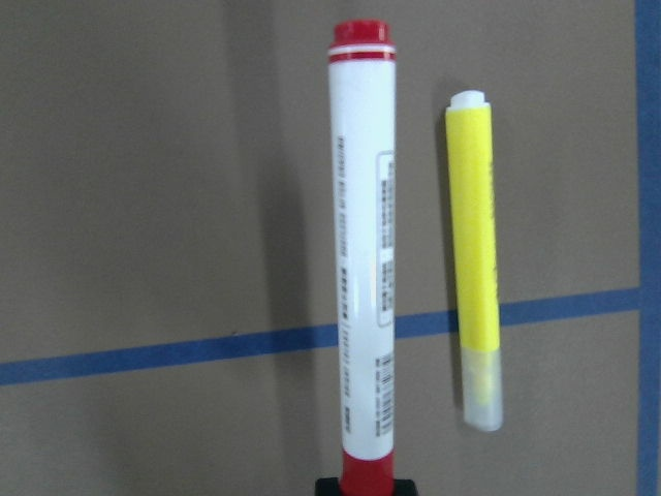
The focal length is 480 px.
Q1. What is the distance between the red pen seen at 362,257 and the yellow pen seen at 476,248, measured point to point? (Unit: millimeters) No need to be exact.
A1. 83

Q2. how far away is the surface at 425,148 from the surface at 445,476
(Unit: millimeters) No need to be exact.
A2. 146

Q3. Report the depth value at the yellow pen seen at 476,248. (Unit: millimeters) No need to be exact.
A3. 180

Q4. What's the depth of the red pen seen at 362,257 in this frame? (Unit: millimeters) No need to be exact.
A4. 112

Q5. What's the distance to the surface at 425,148 from the camera position? (Unit: millimeters) No need to be exact.
A5. 182

Q6. Estimate the camera's range to the surface at 495,39. (Unit: millimeters) No need to be exact.
A6. 173

Q7. So how far away from us is the surface at 514,352 in this picture? (Unit: millimeters) No need to be exact.
A7. 203

Q8. Which is closer to the camera if you compare the surface at 445,476 and the surface at 31,250?
A8. surface at 31,250

